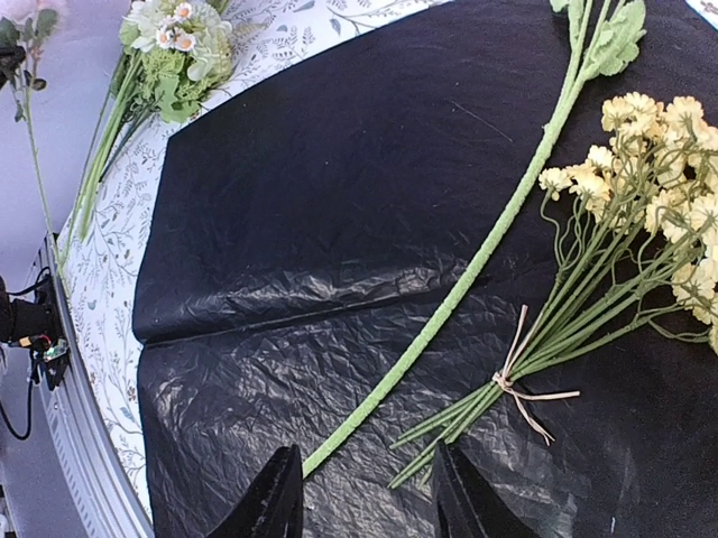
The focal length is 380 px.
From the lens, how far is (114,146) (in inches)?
18.21

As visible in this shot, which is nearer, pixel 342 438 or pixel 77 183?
pixel 342 438

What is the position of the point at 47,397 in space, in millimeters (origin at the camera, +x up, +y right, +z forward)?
(-187, -451, 399)

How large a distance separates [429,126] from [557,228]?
114 millimetres

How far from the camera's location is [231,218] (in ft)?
0.993

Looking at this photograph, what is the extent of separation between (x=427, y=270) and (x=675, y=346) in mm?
149

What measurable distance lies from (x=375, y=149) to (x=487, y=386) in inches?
6.89

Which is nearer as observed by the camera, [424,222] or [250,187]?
[424,222]

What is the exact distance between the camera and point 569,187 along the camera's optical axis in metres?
0.196

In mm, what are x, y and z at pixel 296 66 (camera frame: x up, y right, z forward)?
(198, -63, 338)

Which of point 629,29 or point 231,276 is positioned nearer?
point 629,29

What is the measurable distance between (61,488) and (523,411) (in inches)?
21.85

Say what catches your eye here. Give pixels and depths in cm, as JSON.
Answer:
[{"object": "yellow sprig", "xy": [628, 168], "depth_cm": 16.3}]

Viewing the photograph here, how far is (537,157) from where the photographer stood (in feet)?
0.668

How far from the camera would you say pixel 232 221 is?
0.986ft

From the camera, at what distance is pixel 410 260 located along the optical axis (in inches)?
8.92

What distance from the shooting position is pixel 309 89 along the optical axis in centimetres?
31.7

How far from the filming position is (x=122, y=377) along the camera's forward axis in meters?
0.325
